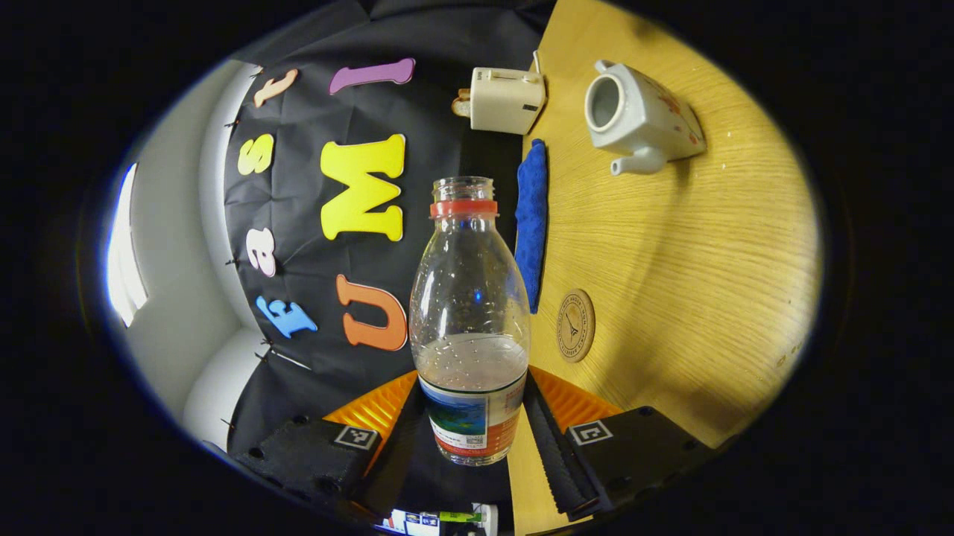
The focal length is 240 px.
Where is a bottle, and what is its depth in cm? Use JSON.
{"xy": [468, 326], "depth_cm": 9.1}
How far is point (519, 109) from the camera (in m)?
0.35
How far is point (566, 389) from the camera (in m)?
0.10
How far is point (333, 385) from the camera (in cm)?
77.8
